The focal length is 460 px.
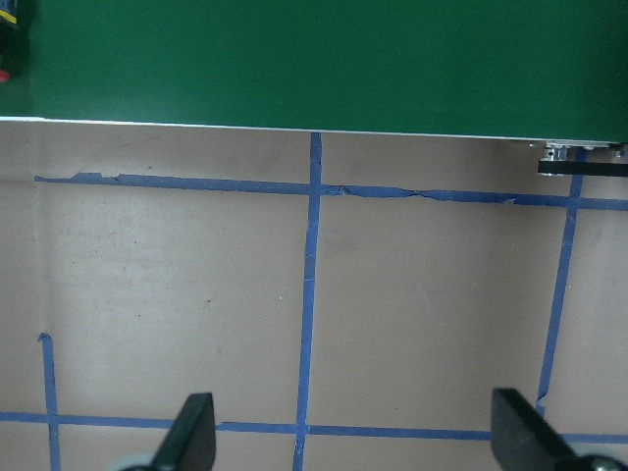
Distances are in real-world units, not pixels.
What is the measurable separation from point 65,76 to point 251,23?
0.137 m

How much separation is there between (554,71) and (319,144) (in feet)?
0.622

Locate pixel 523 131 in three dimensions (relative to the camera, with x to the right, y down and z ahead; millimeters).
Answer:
(151, -76, 333)

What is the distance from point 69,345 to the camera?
436 millimetres

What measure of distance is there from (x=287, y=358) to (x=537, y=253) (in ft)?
0.840

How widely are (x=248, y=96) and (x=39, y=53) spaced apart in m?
0.149

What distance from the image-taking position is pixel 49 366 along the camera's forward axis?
440 millimetres

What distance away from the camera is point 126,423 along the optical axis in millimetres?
452

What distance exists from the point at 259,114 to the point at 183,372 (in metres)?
0.264

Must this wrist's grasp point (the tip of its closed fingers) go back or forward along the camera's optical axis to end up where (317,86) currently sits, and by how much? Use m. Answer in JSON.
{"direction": "forward", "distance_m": 0.166}

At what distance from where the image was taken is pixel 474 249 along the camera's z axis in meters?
0.426

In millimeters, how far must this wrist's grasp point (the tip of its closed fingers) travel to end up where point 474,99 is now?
251

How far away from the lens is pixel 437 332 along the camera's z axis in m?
0.440

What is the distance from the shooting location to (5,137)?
400mm

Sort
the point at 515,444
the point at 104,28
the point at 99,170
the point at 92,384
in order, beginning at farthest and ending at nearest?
the point at 92,384, the point at 99,170, the point at 104,28, the point at 515,444

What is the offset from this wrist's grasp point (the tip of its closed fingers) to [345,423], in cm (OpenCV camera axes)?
(1.8, 13.0, 29.6)

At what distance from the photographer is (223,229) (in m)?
0.418

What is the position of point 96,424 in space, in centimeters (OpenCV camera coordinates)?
(-21.8, 18.8, 45.2)

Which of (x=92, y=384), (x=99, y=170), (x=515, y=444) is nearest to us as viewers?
(x=515, y=444)

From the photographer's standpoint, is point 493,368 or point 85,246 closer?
point 85,246

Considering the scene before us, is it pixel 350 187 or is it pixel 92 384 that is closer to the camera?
pixel 350 187

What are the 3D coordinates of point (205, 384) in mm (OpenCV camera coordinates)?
(-108, 145, 446)

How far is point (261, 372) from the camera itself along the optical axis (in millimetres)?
445

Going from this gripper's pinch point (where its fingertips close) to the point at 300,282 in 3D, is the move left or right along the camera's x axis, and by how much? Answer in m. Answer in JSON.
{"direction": "left", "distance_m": 0.026}

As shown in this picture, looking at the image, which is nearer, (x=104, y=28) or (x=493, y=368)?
(x=104, y=28)

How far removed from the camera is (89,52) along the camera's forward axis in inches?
12.60

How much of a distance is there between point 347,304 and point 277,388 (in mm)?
109
